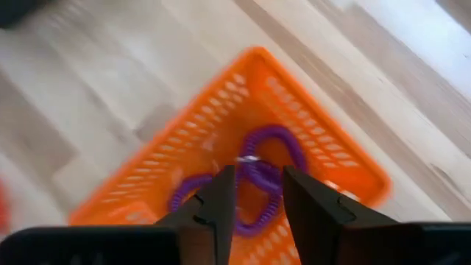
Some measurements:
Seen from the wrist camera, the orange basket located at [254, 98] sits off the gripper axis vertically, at 1.5 centimeters up.
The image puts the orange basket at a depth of 18.6 centimeters.
